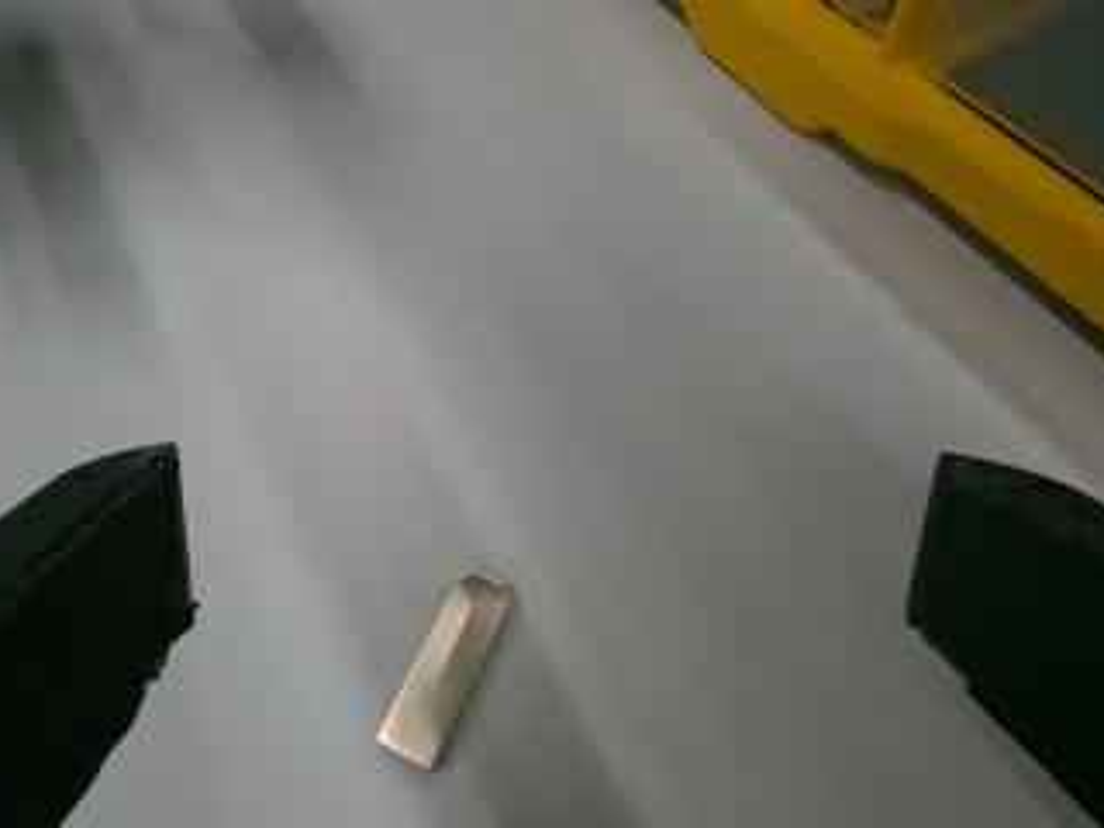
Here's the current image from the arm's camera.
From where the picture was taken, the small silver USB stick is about 0.15 meters away.
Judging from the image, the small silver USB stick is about 0.04 meters long.
